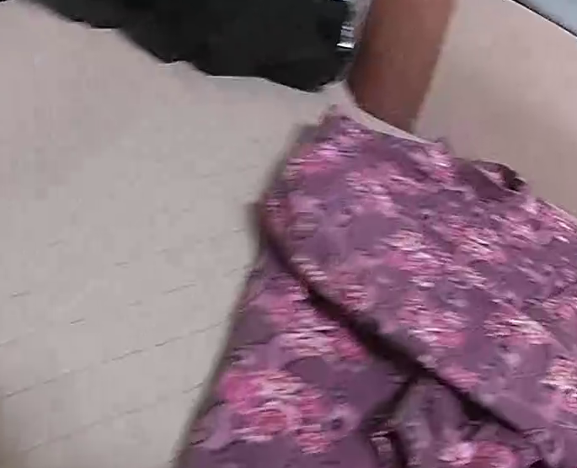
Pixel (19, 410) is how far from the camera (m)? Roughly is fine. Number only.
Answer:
0.24
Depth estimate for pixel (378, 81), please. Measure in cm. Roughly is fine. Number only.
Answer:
66
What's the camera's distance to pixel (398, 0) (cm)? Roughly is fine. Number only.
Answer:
65
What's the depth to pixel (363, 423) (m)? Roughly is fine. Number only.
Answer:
0.29
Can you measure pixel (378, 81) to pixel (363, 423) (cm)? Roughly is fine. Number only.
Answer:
49
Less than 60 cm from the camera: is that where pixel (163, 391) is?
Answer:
Yes
